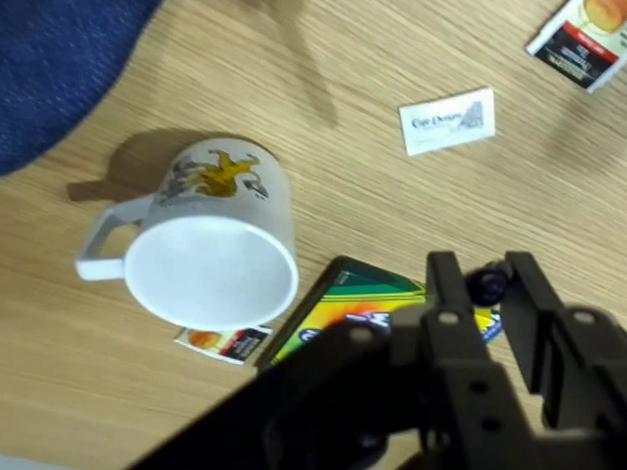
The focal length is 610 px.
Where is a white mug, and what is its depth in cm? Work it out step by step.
Location: (207, 267)
Edges: (164, 318), (252, 143)
Size in pixels = √((252 - 164)² + (318 - 143)²) = 196 px
True size ≈ 11.8 cm
Distance from the camera = focal length · true size / size in pixels = 610 · 11.8 / 196 = 36.7 cm
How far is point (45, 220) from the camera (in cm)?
43.2
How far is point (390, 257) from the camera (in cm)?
47.7
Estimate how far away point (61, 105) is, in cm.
31.7
